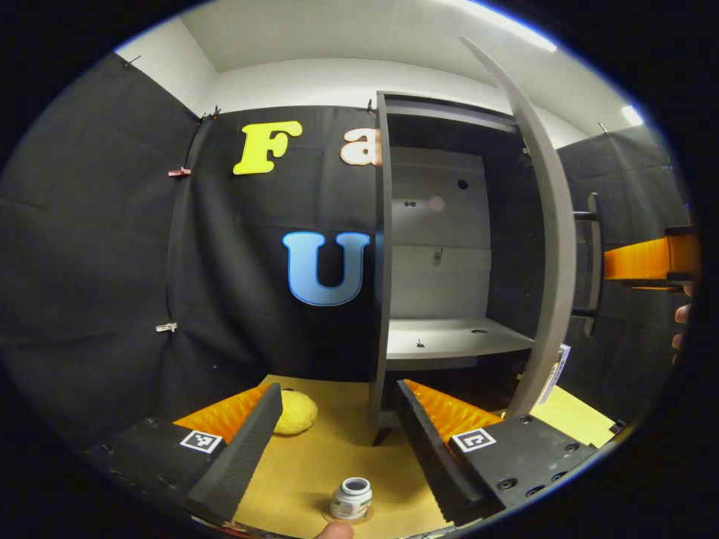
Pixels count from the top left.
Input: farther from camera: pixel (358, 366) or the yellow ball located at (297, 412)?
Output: pixel (358, 366)
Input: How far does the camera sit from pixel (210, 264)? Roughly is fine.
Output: 81 cm
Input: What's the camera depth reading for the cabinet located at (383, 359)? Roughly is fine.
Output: 42 cm
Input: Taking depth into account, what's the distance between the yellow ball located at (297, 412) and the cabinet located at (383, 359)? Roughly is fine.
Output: 31 cm
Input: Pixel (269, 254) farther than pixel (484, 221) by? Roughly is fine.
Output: 16 cm
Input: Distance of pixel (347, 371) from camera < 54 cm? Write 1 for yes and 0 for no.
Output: 0
